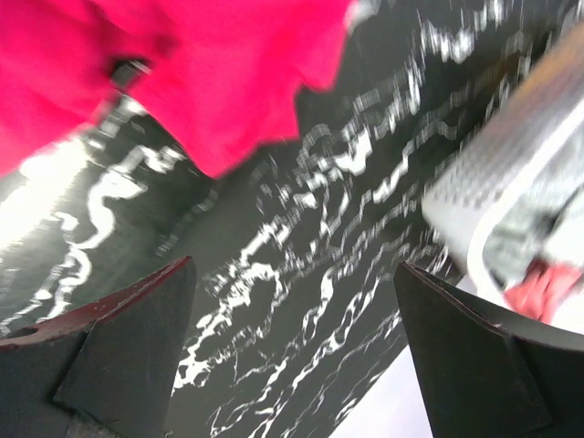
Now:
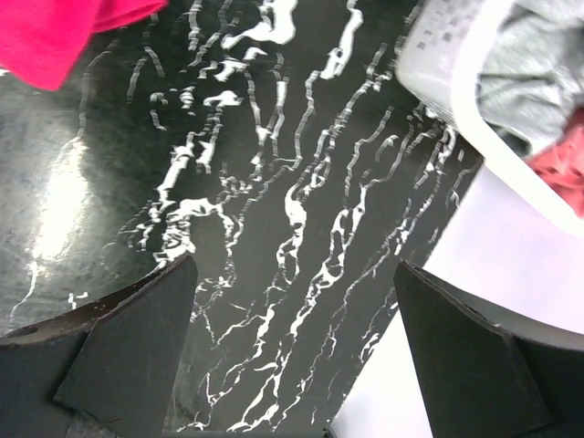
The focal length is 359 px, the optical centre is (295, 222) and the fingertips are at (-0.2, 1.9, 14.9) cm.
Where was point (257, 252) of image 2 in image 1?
[291, 314]
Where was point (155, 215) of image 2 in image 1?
[232, 271]
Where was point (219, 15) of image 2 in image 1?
[323, 146]
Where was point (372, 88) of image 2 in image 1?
[402, 213]
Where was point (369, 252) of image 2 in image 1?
[367, 330]
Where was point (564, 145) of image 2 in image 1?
[525, 286]
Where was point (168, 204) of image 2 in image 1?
[244, 266]
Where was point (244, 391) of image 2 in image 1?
[241, 430]
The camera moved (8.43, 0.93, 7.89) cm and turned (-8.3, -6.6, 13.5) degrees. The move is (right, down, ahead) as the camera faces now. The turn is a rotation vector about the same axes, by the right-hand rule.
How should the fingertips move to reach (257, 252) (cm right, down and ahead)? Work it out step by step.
Match in image 1: (291, 314)
Lens distortion: small
With the camera's turn undone = (291, 314) rotated by (8.3, 6.6, -13.5) degrees = (347, 255)
Disparity in x = 347 - 257 = 90 px
Pixels from centre = 347 - 295 = 52 px
Depth = (focal length * move right - pixels from centre * move ahead) / disparity = (359 * 8.43 - 52 * 7.89) / 90 = (3026.37 - 410.28) / 90 = 2616.09 / 90 = 29.1 cm
Right of the camera = (x - centre x) * depth / focal length = (257 - 295) * 29.1 / 359 = -3.1 cm
Down from the camera = (y - centre y) * depth / focal length = (252 - 222) * 29.1 / 359 = 2.4 cm
From the fingertips = (right, down, depth) - fingertips = (-3.1, 2.4, 29.1) - (-0.2, 1.9, 14.9) = (-2.9, 0.5, 14.2) cm
Would closing now pinch that exact spot? no
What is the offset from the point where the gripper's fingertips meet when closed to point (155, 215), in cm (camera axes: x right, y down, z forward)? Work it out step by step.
Match in image 1: (232, 271)
Lens distortion: small
With the camera's turn undone = (232, 271) rotated by (8.3, 6.6, -13.5) degrees = (281, 227)
Disparity in x = 281 - 155 = 126 px
Pixels from centre = 281 - 295 = -14 px
Depth = (focal length * move right - pixels from centre * move ahead) / disparity = (359 * 8.43 - (-14) * 7.89) / 126 = (3026.37 - (-110.46)) / 126 = 3136.83 / 126 = 24.9 cm
Right of the camera = (x - centre x) * depth / focal length = (155 - 295) * 24.9 / 359 = -9.7 cm
Down from the camera = (y - centre y) * depth / focal length = (215 - 222) * 24.9 / 359 = -0.5 cm
From the fingertips = (right, down, depth) - fingertips = (-9.7, -0.5, 24.9) - (-0.2, 1.9, 14.9) = (-9.5, -2.4, 10.0) cm
Would closing now pinch that exact spot? no
